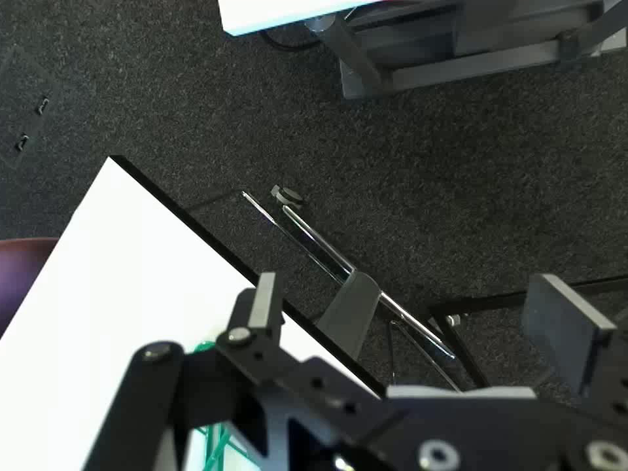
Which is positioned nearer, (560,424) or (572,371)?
(560,424)

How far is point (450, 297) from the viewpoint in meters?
1.254

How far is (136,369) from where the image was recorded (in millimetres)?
103

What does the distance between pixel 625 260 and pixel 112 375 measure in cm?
113.7

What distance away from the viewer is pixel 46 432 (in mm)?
628

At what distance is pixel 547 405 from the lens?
0.319ft

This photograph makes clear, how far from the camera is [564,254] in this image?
1166 millimetres

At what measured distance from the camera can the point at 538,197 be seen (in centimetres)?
116.1

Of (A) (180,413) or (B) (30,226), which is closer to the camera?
(A) (180,413)

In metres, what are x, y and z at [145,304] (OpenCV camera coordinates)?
(-0.194, 0.080, 0.555)

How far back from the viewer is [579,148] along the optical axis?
1.118 metres

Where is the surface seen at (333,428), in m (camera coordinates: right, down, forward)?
(0.003, 0.033, 0.082)

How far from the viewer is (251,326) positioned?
12.4 centimetres

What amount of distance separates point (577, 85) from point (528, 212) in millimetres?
309

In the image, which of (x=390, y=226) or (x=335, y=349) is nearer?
(x=335, y=349)

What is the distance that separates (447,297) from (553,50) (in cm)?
63.3

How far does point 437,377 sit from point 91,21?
4.773ft
